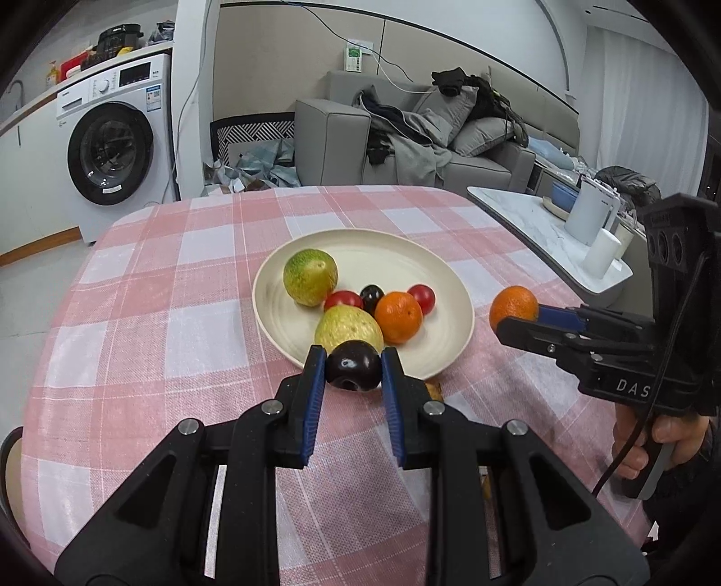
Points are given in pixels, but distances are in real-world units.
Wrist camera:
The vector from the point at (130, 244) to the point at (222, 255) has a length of 6.1 in.
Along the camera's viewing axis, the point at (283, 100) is 54.4 in out.
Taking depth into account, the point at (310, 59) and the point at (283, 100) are 12.4 in apart.
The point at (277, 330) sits 8.5 in from the camera.
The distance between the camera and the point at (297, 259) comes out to 8.7 in.
